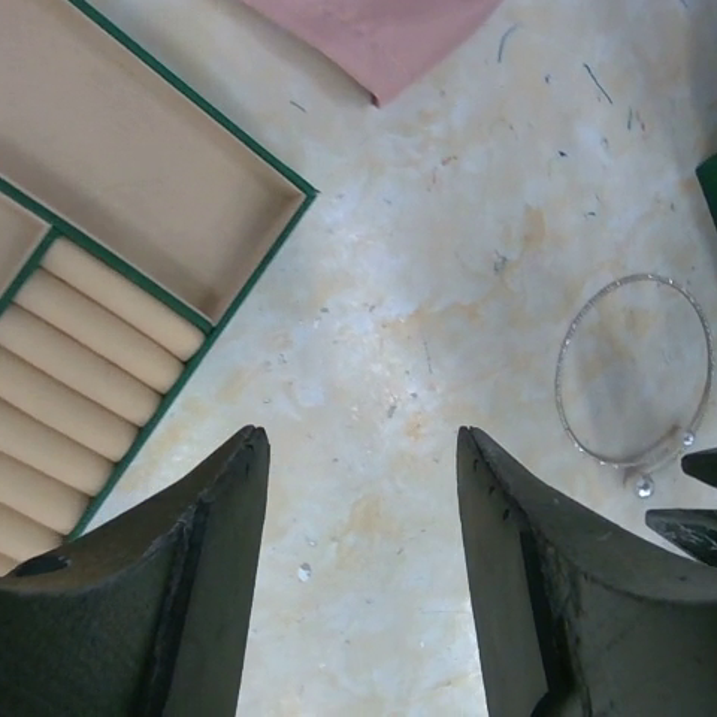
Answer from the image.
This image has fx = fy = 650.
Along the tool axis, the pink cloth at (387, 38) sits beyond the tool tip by one hundred seventy-eight millimetres.
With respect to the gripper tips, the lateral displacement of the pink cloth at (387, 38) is ten millimetres to the right.
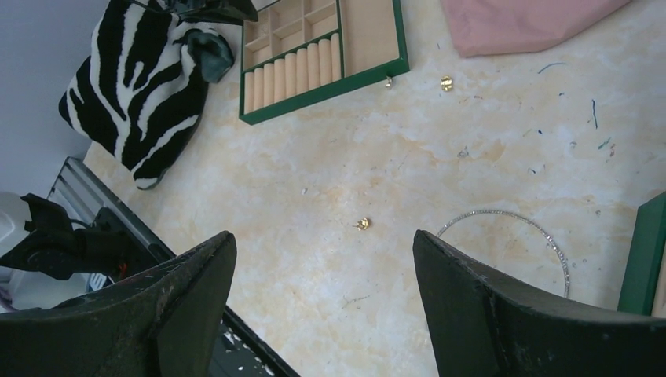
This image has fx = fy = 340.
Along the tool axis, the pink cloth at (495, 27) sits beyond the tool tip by two hundred twenty-seven millimetres.
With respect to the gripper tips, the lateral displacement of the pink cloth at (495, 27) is one hundred fifty-one millimetres to the right.
